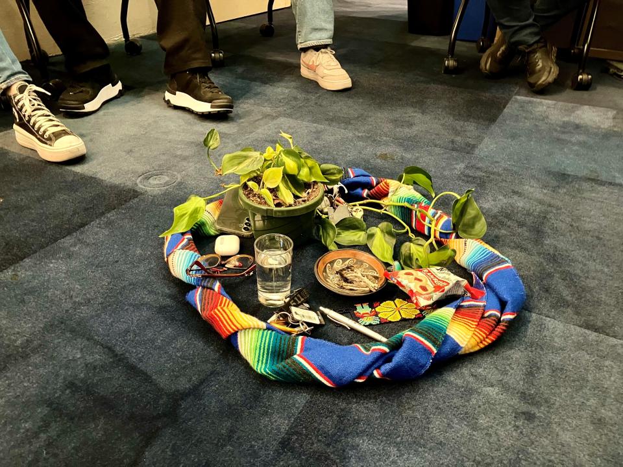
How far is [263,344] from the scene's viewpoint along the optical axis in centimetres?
75

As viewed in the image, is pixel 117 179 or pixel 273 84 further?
pixel 273 84

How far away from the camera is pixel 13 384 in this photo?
0.72m

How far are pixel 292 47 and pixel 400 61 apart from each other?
57 centimetres

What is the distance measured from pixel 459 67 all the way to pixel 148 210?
1638 mm

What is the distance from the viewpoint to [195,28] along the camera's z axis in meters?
1.66

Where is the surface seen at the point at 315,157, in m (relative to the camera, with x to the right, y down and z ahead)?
(0.01, -0.22, 1.41)

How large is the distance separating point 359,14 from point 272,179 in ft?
8.99

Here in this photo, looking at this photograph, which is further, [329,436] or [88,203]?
[88,203]

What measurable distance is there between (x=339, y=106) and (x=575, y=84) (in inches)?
37.2

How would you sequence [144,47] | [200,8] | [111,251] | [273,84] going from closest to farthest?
1. [111,251]
2. [200,8]
3. [273,84]
4. [144,47]

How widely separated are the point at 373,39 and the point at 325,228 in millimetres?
2039

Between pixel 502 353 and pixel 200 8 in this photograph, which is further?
pixel 200 8

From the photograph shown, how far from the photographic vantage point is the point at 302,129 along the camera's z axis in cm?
160

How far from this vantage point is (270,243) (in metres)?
0.89

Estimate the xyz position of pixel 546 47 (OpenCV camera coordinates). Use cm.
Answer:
(92, -73, 192)

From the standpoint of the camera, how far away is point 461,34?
2684 mm

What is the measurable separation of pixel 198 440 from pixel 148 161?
94cm

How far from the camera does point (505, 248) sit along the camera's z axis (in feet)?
3.39

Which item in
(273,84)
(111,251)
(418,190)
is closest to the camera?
(111,251)

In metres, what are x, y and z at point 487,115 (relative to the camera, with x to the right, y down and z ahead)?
(0.62, -0.42, 1.73)

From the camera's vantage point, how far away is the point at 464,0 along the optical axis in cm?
202

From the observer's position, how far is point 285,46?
99.9 inches
